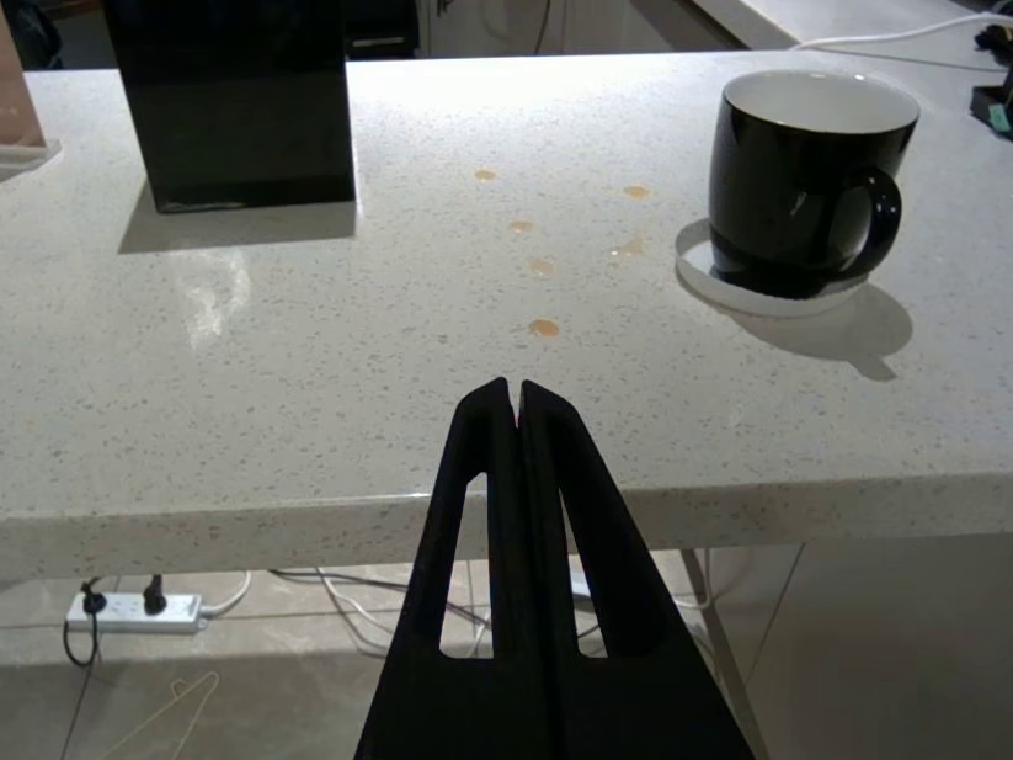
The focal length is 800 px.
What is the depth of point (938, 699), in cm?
68.9
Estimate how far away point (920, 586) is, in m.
0.71
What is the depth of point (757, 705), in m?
1.08
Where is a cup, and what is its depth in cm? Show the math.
Location: (814, 125)
Endpoints: (786, 299), (826, 73)
Size in the image = √((826 − 786)² + (299 − 73)²) = 230 px
Real size ≈ 12.2 cm
Distance from the camera = focal length × real size / size in the image = 800 × 12.2 / 230 = 42.4 cm
